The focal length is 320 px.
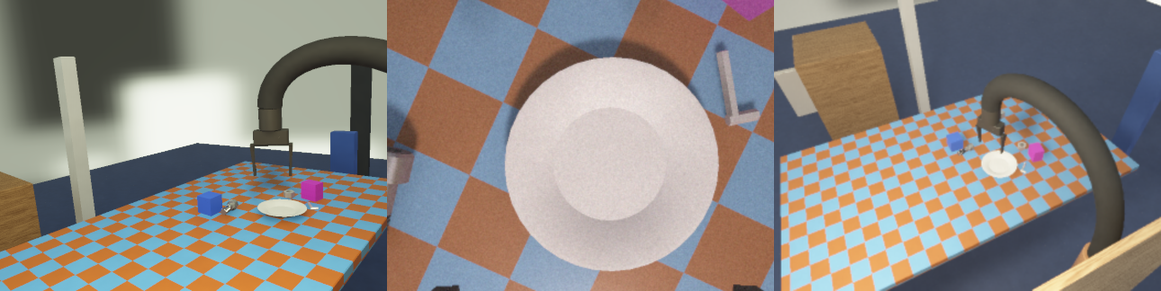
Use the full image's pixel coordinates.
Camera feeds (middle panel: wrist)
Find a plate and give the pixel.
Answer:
[611,163]

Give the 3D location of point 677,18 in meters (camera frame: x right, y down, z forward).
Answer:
(0.067, -0.088, 0.228)

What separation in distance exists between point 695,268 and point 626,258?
5.6 cm

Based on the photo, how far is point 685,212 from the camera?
0.720 feet

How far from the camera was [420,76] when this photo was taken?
220mm

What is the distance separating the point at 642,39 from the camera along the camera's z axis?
0.23m

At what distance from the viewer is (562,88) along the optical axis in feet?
0.70

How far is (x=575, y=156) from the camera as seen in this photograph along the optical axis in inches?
8.79

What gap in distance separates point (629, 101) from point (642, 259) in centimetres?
10.6

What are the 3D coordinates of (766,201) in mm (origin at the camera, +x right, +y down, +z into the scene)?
(134, 40, 235)

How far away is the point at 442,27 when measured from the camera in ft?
0.72

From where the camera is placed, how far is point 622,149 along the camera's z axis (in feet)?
0.74

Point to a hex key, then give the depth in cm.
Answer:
(730,94), 22.4 cm

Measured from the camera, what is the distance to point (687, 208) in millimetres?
219
